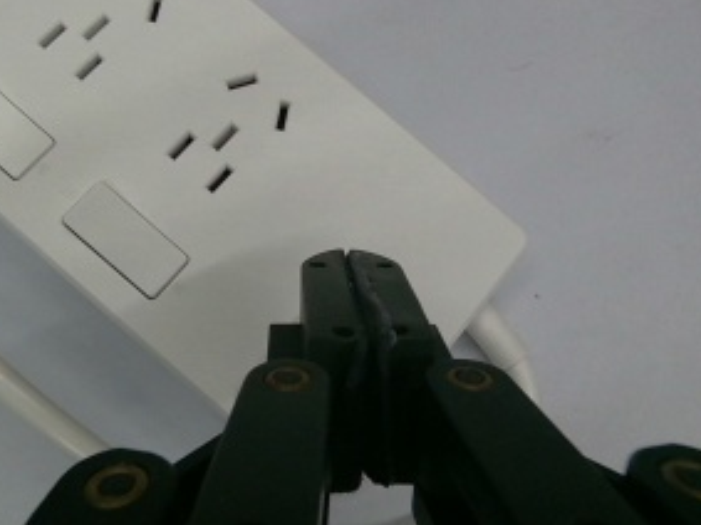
[INFO] the rocker switch size along longest axis: 0.029m
[INFO] the rocker switch grasp width: 0.014m
[INFO] true distance the flat white plastic power strip at pixel x=157, y=154 to the rocker switch at pixel x=125, y=238: 0.023m
